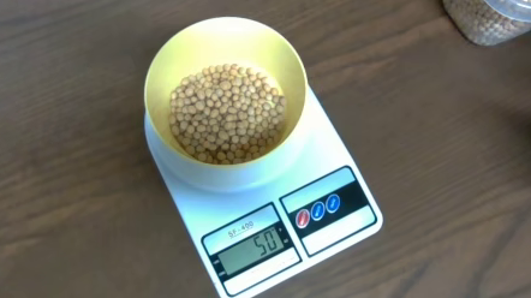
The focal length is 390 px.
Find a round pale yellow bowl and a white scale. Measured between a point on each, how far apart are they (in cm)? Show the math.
Round pale yellow bowl: pixel (224, 40), depth ≈ 30.8 cm
White scale: pixel (266, 230), depth ≈ 32.4 cm
Difference in the image plane ≈ 15.5 cm
Depth difference = 32.4 - 30.8 = 1.6 cm
Distance = √(difference in the image plane² + depth difference²) = √(15.5² + 1.6²) = 15.6 cm
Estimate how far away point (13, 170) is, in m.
0.36
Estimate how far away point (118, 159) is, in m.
0.36
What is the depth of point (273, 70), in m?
0.32
